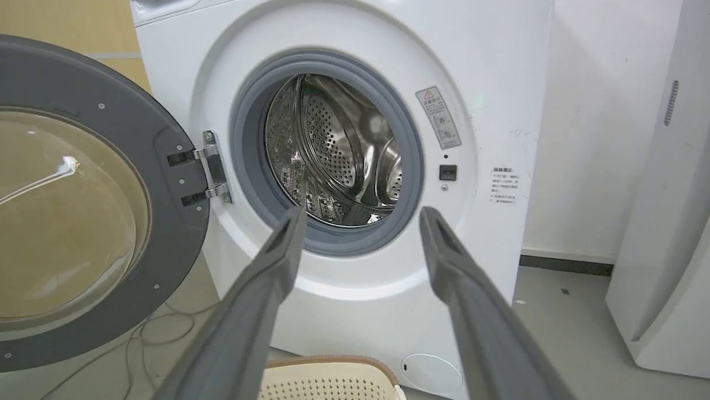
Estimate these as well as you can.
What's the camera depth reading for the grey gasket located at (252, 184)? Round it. Its depth is about 21 in.
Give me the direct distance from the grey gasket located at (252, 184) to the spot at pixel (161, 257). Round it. Around 8 in, point to point.
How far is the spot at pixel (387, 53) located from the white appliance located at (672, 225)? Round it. 23 in
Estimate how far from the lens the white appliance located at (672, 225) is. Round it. Roughly 19 in from the viewpoint.
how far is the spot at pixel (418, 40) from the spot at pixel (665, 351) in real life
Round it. 30 in
